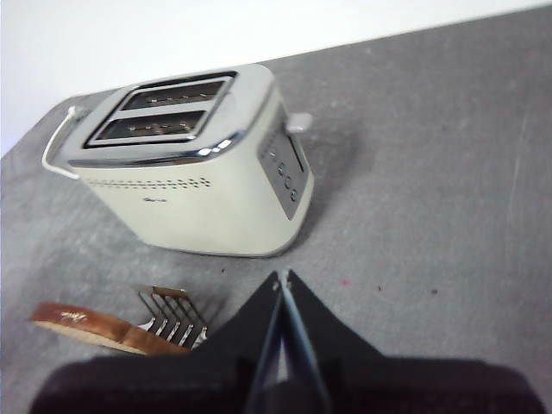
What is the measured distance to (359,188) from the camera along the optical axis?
50.4cm

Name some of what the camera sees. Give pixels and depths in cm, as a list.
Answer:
- rack (172, 316): 46.4 cm
- toaster (194, 168): 36.0 cm
- bread (94, 328): 32.1 cm

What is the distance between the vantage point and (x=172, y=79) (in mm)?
465

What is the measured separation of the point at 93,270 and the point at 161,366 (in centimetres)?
57.7

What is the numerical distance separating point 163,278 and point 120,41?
2.153 feet

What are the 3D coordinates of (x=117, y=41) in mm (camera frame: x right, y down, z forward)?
(-384, -381, 909)

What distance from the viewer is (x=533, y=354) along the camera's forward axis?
31.9 cm

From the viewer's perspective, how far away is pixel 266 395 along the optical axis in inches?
3.69

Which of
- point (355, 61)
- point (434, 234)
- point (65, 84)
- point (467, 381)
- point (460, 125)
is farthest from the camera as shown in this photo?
point (65, 84)

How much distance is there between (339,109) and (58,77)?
0.82 metres

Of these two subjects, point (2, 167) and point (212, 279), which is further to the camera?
point (2, 167)

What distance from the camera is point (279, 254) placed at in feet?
1.55

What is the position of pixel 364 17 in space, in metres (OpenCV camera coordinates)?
(0.151, -0.349, 0.726)

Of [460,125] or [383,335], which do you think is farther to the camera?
[460,125]

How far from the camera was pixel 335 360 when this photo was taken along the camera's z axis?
65 mm

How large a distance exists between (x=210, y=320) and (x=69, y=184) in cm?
48.7

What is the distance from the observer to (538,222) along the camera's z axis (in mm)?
392

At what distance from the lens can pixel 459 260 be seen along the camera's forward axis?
0.39m
